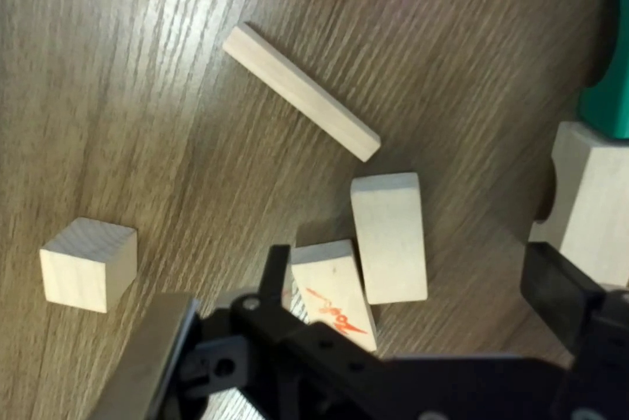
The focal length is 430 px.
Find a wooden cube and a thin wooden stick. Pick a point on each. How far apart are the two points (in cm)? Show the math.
Wooden cube: at (90, 264), depth ≈ 18.5 cm
Thin wooden stick: at (303, 92), depth ≈ 16.0 cm
Offset in the image plane ≈ 11.5 cm
Depth offset = 18.5 - 16.0 = 2.5 cm
Straight-line distance = √(offset in the image plane² + depth offset²) = √(11.5² + 2.5²) = 11.8 cm
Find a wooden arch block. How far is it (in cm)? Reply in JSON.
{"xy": [617, 197], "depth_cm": 15.1}
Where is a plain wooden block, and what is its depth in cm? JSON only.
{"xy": [389, 238], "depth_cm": 18.1}
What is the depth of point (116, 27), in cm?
16.5
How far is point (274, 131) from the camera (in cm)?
18.0
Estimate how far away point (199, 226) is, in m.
0.205
